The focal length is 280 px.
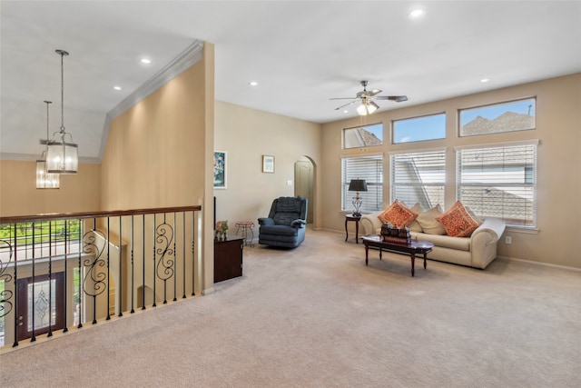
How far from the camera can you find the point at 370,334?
2.44 m

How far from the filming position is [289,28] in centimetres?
306

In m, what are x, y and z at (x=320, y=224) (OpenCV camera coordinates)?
(0.83, 0.87, 7.91)

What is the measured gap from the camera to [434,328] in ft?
8.38

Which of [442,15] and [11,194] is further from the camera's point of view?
[11,194]

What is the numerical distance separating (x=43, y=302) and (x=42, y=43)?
656 centimetres

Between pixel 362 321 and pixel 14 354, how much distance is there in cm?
283

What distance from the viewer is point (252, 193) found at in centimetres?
630

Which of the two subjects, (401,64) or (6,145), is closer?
(401,64)

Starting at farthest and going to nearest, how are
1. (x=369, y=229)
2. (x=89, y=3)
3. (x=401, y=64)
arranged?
(x=369, y=229), (x=401, y=64), (x=89, y=3)

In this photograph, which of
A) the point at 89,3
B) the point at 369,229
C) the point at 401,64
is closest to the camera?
the point at 89,3

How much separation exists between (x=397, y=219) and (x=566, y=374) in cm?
371

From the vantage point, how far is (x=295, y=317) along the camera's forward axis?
2.75 meters

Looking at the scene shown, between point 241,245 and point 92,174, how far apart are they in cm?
608

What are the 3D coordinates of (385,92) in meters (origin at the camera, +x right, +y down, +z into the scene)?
(1.75, -1.87, 5.17)

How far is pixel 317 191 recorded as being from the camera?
7812 mm

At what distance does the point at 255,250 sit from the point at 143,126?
10.0 ft

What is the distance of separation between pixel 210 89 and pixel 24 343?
2.97 m

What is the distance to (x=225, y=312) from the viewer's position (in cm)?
287

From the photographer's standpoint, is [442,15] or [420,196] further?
[420,196]

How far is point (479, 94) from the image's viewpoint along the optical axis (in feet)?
16.8

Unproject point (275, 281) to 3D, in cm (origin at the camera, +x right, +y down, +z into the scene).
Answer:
(-20, 117, 378)

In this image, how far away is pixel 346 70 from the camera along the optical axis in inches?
164
